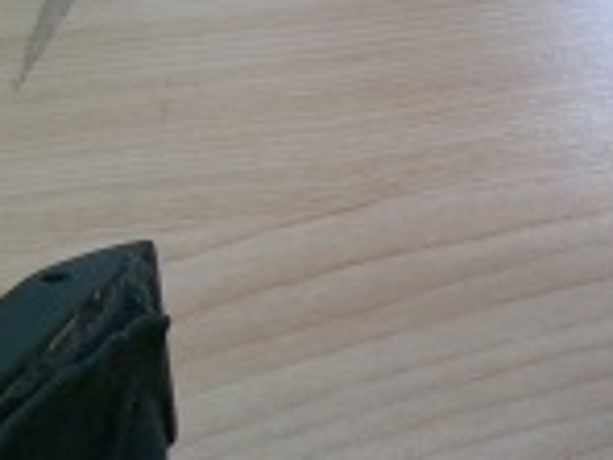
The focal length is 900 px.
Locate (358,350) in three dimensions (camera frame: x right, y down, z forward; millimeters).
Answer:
(9, 19, 146)

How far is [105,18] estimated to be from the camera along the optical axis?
231mm

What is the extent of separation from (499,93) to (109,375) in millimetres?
122

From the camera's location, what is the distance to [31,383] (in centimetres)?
7.4

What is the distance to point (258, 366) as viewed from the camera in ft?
0.49

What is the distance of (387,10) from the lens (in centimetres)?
21.1

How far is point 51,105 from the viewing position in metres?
0.21

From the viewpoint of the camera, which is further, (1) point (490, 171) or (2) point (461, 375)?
(1) point (490, 171)

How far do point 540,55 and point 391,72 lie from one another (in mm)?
32

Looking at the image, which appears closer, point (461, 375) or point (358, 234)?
point (461, 375)

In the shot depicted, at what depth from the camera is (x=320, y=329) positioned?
0.496 feet

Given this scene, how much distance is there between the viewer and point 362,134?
0.598ft

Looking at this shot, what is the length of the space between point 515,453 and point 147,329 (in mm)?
63

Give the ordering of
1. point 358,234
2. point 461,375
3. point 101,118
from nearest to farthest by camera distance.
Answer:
point 461,375 → point 358,234 → point 101,118

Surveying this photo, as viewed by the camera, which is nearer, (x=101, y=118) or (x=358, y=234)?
(x=358, y=234)

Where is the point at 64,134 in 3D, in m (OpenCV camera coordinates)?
(-0.049, -0.020, 0.202)

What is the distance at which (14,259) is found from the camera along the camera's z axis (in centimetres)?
17.8

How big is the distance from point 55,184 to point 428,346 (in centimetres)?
8.7

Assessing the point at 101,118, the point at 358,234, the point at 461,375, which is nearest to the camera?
the point at 461,375

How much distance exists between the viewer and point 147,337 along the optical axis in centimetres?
9.0

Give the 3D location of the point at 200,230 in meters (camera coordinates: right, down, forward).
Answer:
(-0.018, 0.000, 0.173)

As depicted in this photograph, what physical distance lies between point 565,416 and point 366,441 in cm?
3.0

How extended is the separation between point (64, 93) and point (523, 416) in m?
0.13
